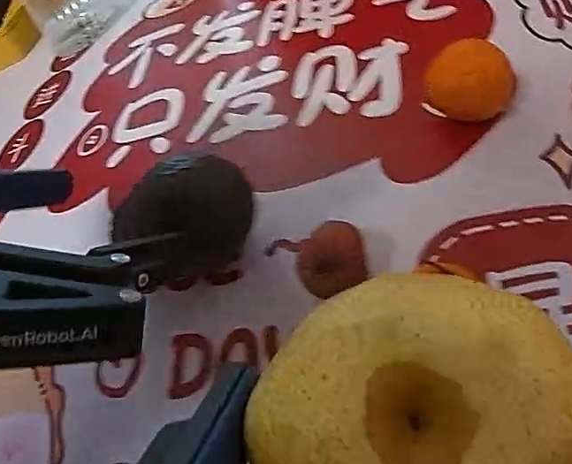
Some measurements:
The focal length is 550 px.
> distance from camera to the point at (546,338)? (Unit: centimetres) Number only.
8.9
> Need depth of the point at (156,273) from the camera. (Unit: centimetres) Number only.
19.7
> What is the distance between the camera and the point at (566,308)? (Unit: centimetres) Number only.
19.1
> Seen from the camera, which is farther off, the point at (442,232) or the point at (334,50)?
point at (334,50)
> Determine the distance from the point at (566,308) to the point at (546,338). (Unit: centimetres) Number only.
12.0
> Depth estimate for the point at (373,40), please. (Unit: centimetres) Number only.
33.6
